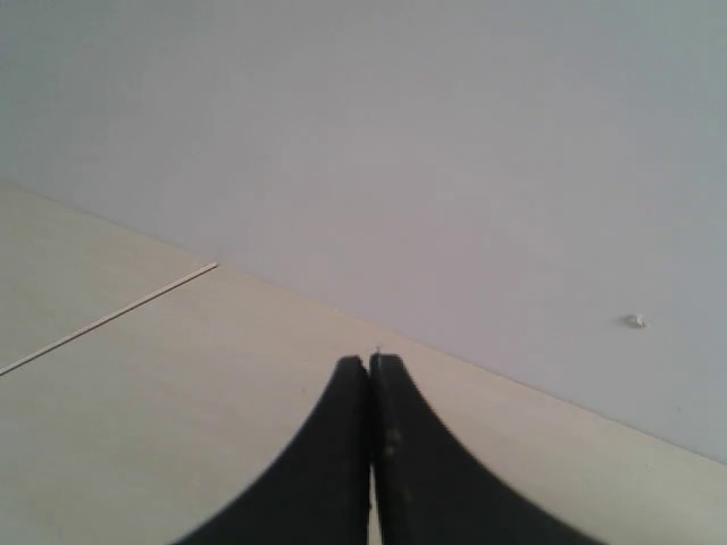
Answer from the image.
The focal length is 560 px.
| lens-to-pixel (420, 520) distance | 62 millimeters |
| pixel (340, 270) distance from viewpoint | 721 millimeters |
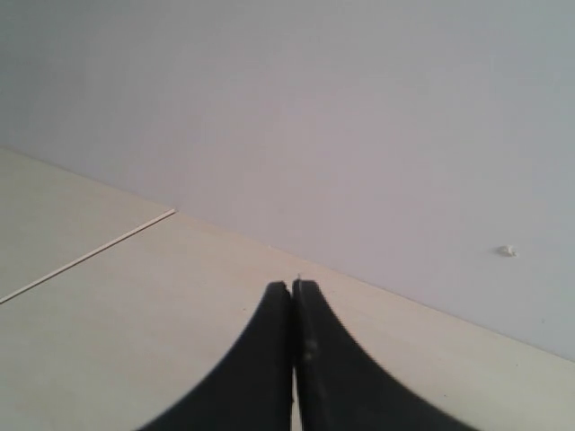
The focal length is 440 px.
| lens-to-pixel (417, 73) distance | 574 millimeters |
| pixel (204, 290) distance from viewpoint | 574 millimeters |
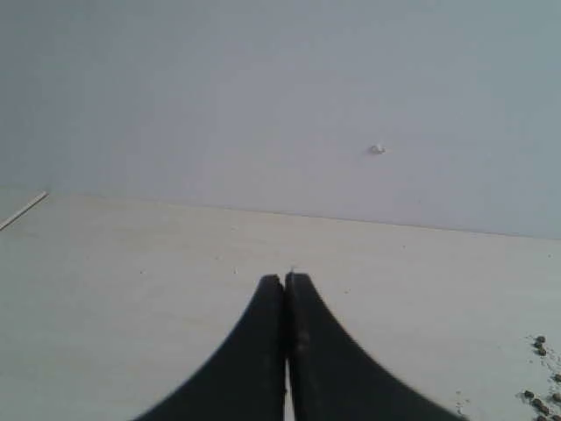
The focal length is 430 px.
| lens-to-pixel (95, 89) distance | 618 millimeters |
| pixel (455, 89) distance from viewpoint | 601 millimeters |
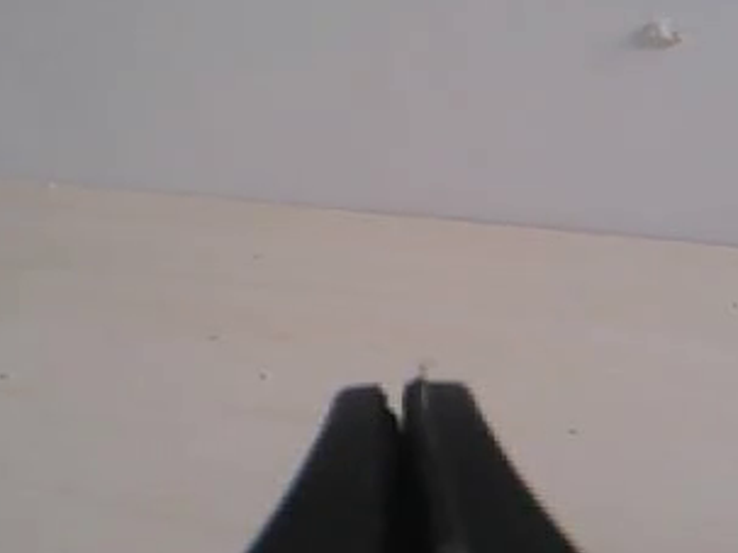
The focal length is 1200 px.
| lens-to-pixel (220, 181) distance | 700 millimeters |
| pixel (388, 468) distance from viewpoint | 99 millimeters |
